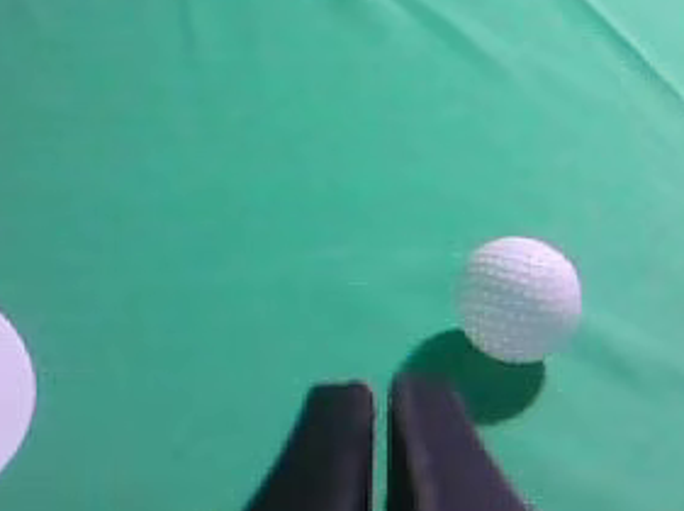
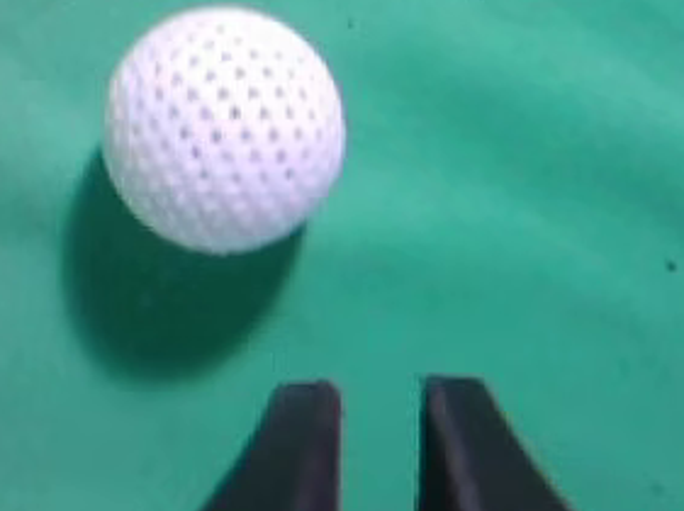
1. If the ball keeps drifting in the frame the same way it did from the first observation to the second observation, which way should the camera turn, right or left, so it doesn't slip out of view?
left
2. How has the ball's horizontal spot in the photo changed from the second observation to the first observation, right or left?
right
